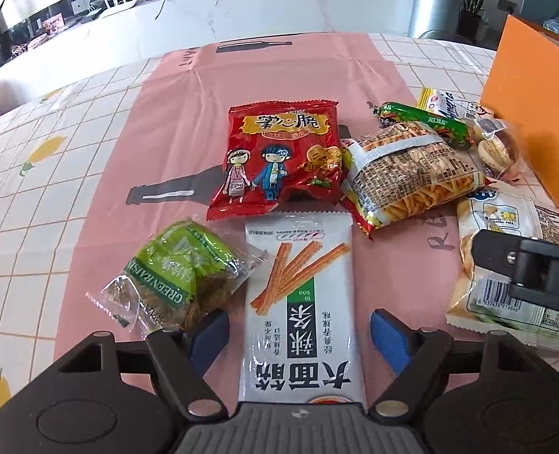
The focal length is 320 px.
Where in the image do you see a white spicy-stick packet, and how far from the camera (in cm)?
[300,295], 15.7 cm

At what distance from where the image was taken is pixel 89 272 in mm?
182

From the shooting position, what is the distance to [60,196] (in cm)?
22.9

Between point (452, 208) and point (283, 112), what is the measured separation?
14.4cm

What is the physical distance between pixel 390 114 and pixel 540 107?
0.143 metres

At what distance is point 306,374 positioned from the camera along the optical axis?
0.439 ft

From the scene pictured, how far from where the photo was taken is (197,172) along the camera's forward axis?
22.9 cm

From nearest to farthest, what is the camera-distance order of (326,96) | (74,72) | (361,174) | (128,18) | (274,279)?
(274,279)
(361,174)
(326,96)
(128,18)
(74,72)

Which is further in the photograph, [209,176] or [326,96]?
[326,96]

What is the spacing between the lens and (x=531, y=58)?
184mm

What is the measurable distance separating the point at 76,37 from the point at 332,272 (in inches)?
69.83

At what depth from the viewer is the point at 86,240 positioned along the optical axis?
0.651 ft

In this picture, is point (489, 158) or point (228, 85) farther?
point (228, 85)

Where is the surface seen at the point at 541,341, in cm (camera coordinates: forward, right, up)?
(12.6, 14.8, -6.4)

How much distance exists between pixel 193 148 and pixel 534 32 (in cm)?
31.8

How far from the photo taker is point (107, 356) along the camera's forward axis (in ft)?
0.243

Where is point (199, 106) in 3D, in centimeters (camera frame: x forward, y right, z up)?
(28.5, -7.8, 11.6)

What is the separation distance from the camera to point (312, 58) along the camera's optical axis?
0.337m
